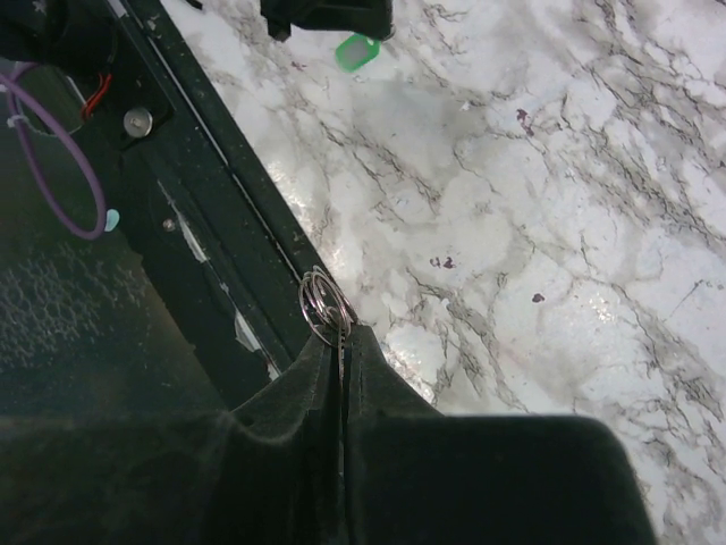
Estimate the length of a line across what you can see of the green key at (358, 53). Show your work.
Real size ≈ 2.6 cm
Edge pixels: (349, 39), (366, 63)
Apparent size = √((366 − 349)² + (63 − 39)²) = 29 px
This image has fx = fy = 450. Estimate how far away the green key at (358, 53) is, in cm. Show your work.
Distance from the camera = focal length × real size ÷ apparent size = 450 × 2.6 ÷ 29 = 40.3 cm
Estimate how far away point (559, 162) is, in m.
0.362
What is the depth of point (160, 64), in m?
0.421
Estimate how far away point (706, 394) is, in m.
0.351
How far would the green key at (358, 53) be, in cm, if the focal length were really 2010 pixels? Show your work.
Distance from the camera = focal length × real size ÷ apparent size = 2010 × 2.6 ÷ 29 = 180.2 cm
